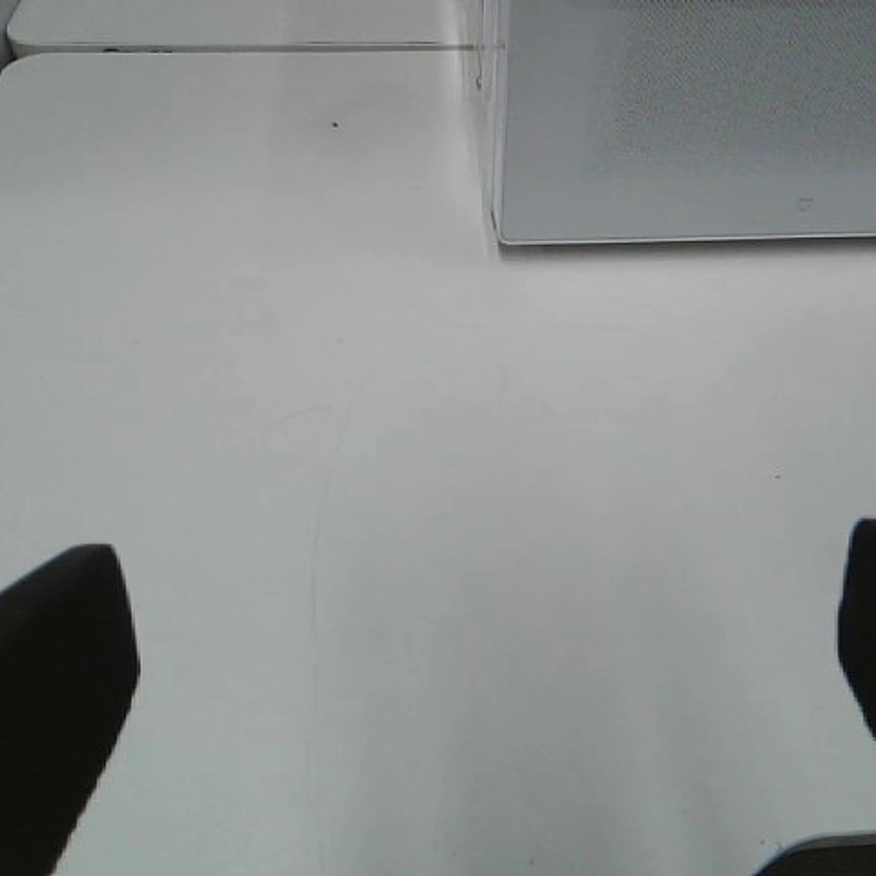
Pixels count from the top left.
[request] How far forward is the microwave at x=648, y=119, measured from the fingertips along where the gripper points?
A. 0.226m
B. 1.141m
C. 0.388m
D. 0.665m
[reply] C.
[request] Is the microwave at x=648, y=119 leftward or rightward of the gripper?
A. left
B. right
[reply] B.
